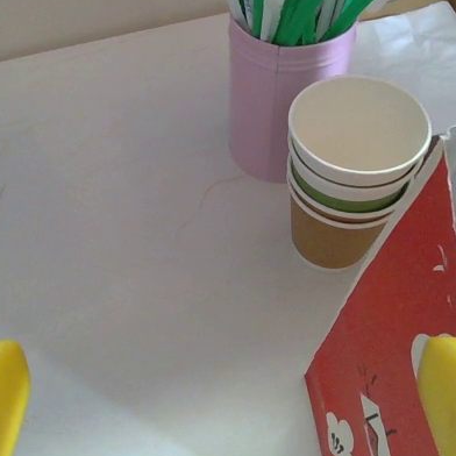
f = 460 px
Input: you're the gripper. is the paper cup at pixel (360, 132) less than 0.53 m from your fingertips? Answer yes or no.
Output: Yes.
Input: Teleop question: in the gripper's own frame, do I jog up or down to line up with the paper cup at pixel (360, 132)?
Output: Down.
